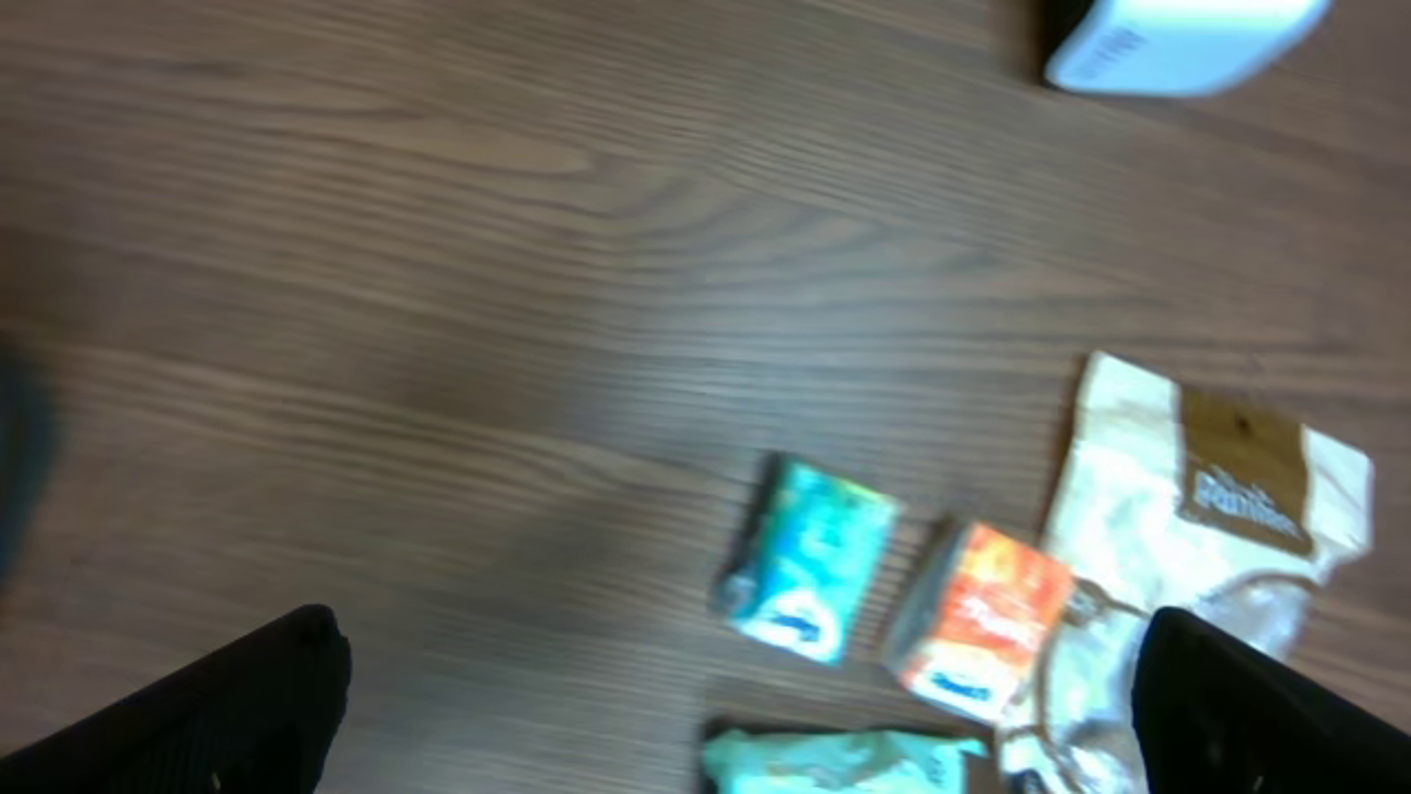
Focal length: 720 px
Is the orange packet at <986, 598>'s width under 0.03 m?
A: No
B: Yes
A
